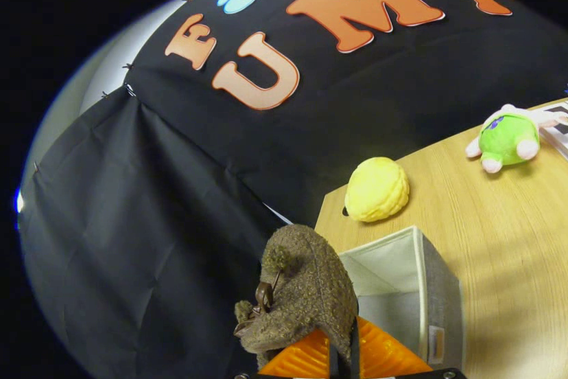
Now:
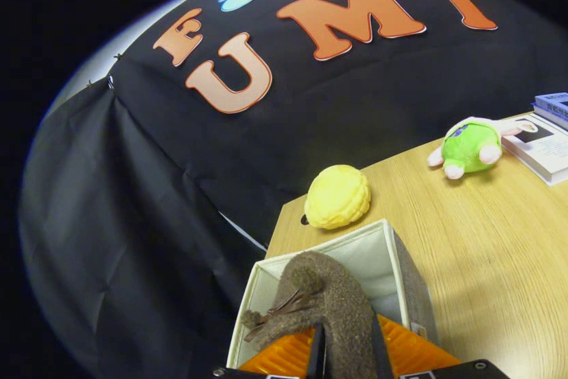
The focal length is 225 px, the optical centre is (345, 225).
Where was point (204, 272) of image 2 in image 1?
[250, 262]
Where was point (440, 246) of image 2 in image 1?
[476, 242]
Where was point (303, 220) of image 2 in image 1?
[344, 212]
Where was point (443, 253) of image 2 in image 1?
[478, 249]
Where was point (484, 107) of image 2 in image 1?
[519, 92]
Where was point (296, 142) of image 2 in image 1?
[334, 134]
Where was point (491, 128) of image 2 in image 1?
[528, 120]
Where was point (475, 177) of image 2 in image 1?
[514, 170]
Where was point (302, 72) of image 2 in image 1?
[329, 65]
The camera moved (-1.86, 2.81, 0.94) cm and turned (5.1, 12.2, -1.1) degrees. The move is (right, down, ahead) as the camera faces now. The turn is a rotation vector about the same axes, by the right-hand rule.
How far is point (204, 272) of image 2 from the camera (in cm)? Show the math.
Same point in image 1: (250, 262)
Lens distortion: too large to triangulate
Depth by eye ≈ 69.8 cm
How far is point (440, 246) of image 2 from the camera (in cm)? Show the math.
Same point in image 1: (476, 242)
Lens distortion: too large to triangulate
Depth by eye ≈ 36.7 cm
